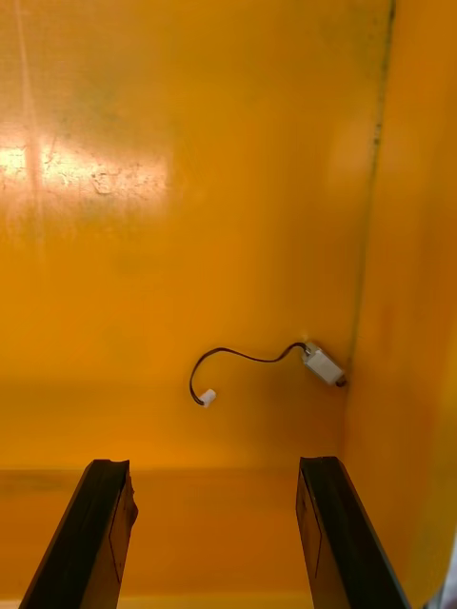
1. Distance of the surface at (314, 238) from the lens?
About 0.175 metres.
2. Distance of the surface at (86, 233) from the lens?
About 0.172 metres.
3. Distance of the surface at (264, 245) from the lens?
About 0.176 metres.
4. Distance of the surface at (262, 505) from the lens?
About 0.188 metres.
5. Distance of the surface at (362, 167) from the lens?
About 0.167 metres.
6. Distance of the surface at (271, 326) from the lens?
About 0.187 metres.
